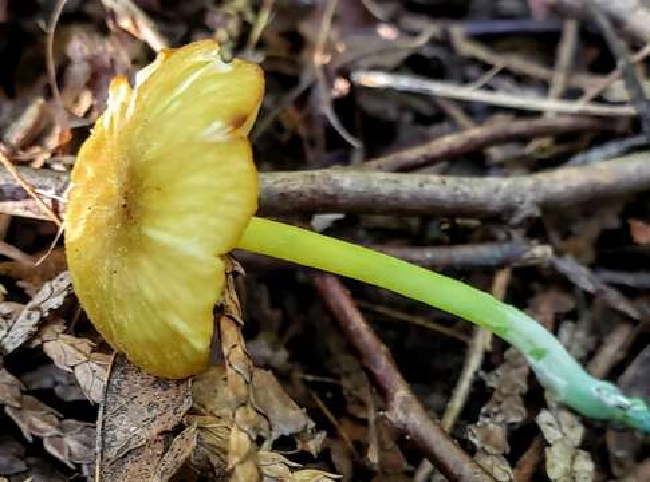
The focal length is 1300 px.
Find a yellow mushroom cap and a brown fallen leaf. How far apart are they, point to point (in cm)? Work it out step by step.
Yellow mushroom cap: at (165, 204), depth ≈ 10.7 cm
Brown fallen leaf: at (278, 407), depth ≈ 12.3 cm
Offset in the image plane ≈ 2.1 cm
Depth offset = 12.3 - 10.7 = 1.6 cm
Straight-line distance = sqrt(offset in the image plane^2 + depth offset^2) = sqrt(2.1^2 + 1.6^2) = 2.6 cm
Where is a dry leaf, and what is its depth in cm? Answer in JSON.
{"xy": [138, 410], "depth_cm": 11.4}
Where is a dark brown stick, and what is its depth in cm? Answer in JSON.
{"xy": [484, 141], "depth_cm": 14.7}
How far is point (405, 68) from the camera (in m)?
0.16
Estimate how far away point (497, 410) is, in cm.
12.7
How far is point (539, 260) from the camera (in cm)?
13.6
